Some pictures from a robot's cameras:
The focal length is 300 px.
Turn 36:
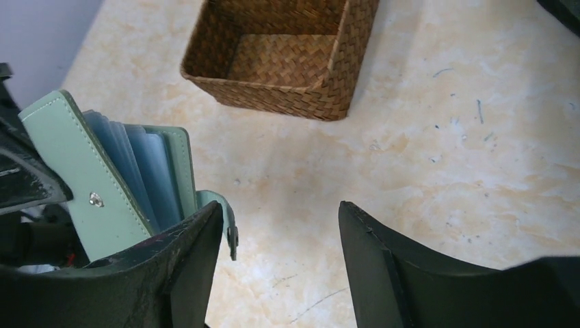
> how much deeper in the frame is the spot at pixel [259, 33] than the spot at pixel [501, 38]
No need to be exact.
about 125 mm
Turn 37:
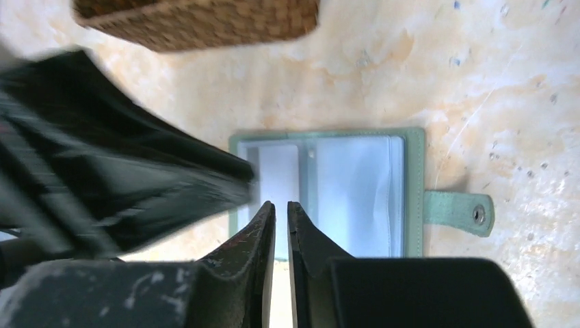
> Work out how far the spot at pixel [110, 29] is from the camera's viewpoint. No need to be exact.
about 234 mm
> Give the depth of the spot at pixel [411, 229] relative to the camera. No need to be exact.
about 195 mm
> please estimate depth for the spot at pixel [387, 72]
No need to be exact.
about 199 mm
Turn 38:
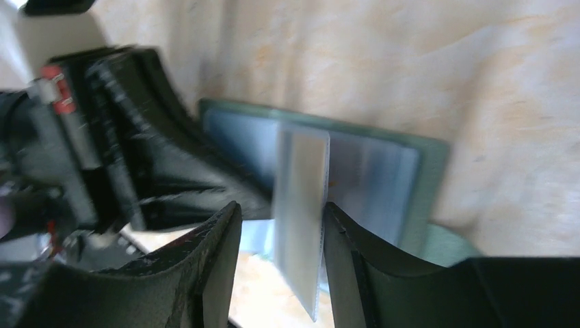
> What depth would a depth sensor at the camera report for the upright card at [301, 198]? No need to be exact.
about 163 mm
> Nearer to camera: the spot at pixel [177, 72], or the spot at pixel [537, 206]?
the spot at pixel [537, 206]
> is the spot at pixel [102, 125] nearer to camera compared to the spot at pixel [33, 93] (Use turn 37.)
no
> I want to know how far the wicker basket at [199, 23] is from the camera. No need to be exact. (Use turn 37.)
about 211 mm
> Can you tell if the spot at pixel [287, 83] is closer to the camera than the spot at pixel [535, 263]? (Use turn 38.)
no
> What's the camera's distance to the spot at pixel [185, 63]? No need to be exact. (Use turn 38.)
about 222 mm
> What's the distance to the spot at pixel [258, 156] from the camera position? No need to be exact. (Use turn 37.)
about 244 mm
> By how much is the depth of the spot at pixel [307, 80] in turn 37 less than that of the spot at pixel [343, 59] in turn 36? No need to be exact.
50 mm
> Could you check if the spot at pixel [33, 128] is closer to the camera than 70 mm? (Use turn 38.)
no
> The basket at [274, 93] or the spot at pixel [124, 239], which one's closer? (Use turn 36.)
the spot at pixel [124, 239]
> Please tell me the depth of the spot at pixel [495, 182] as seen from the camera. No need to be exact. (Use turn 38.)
about 130 mm
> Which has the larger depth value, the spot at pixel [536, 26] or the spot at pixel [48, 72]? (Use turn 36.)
the spot at pixel [48, 72]
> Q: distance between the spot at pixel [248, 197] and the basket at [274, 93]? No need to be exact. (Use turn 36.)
about 132 mm
